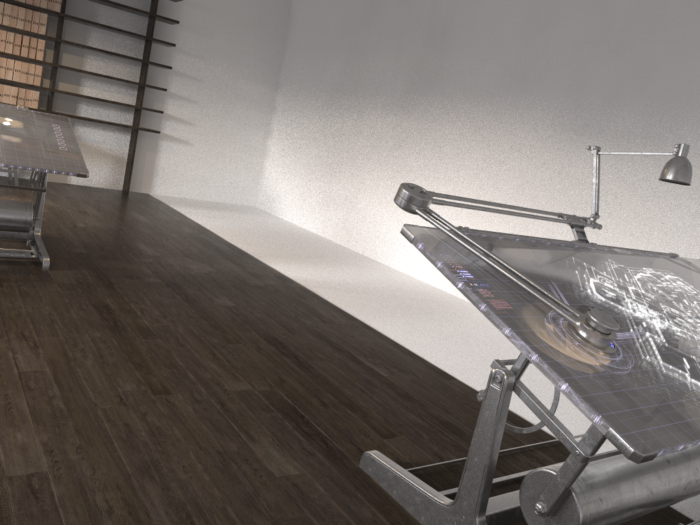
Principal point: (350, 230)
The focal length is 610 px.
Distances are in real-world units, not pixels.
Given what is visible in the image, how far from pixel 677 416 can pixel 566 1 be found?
412 cm

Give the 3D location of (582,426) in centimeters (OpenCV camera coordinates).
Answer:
(115, 97, 300)

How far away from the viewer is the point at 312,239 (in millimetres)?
6900

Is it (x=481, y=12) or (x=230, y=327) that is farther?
(x=481, y=12)

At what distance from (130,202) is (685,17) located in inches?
220

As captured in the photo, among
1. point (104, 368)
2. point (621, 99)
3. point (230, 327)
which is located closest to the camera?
point (104, 368)

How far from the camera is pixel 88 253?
429 centimetres

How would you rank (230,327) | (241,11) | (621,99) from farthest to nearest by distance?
1. (241,11)
2. (621,99)
3. (230,327)

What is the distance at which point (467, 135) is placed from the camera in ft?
18.0

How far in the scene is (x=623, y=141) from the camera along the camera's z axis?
14.0ft

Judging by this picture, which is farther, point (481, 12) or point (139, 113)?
point (139, 113)

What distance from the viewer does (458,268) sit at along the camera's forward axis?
1.73 m

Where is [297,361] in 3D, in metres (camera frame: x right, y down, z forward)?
(-0.27, 0.66, 3.07)

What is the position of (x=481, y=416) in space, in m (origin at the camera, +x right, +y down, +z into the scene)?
(0.38, 0.54, 1.75)

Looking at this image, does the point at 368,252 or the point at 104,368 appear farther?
the point at 368,252

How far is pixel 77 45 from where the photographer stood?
6.73 m

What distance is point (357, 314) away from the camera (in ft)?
13.7

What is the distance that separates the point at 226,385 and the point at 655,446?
180 centimetres

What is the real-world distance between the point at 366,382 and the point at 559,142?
8.93 ft

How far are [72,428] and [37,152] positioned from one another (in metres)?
2.25

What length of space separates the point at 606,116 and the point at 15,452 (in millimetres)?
4136

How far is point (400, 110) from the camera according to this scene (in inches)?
247

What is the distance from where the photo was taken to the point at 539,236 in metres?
4.78
